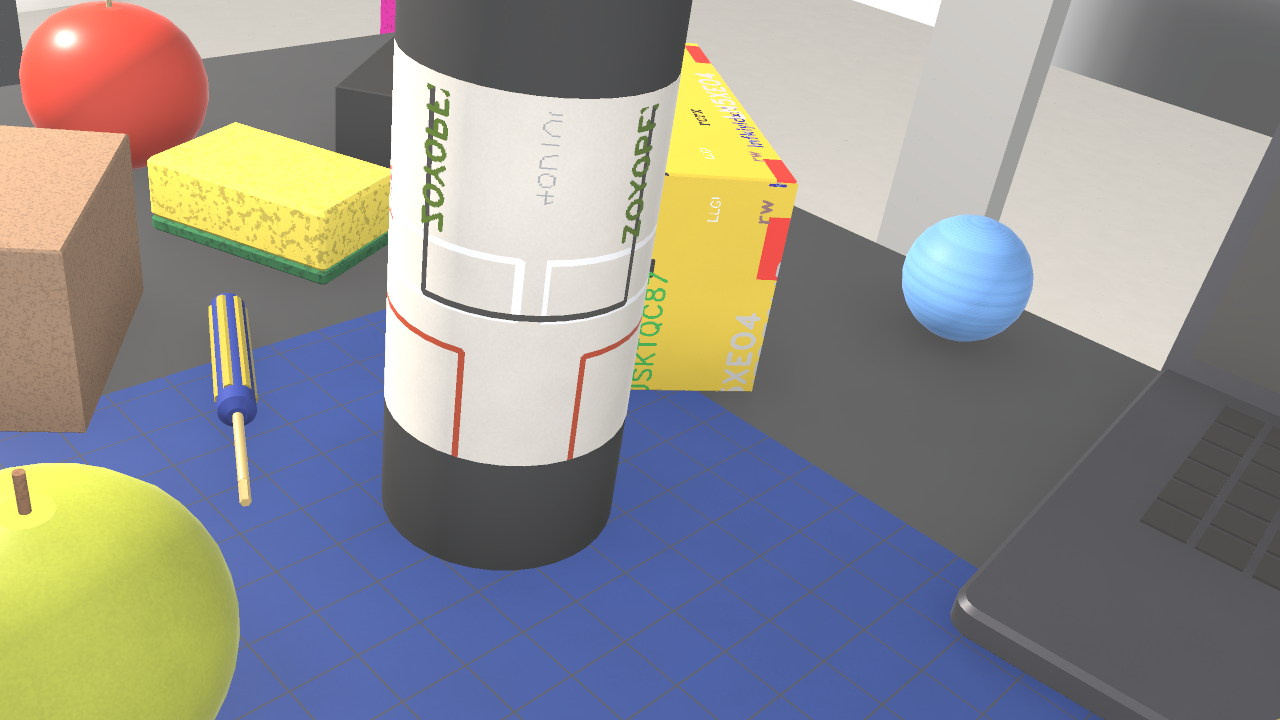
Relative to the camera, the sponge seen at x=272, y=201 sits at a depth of 47.8 cm.
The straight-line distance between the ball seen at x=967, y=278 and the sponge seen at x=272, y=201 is 29.4 cm.
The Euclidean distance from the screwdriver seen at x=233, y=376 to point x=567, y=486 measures 13.4 cm.
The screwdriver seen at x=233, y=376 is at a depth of 39.7 cm.
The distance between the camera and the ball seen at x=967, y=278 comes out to 49.0 cm.
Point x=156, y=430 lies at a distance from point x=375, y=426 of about 7.2 cm.
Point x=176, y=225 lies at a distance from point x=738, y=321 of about 25.3 cm.
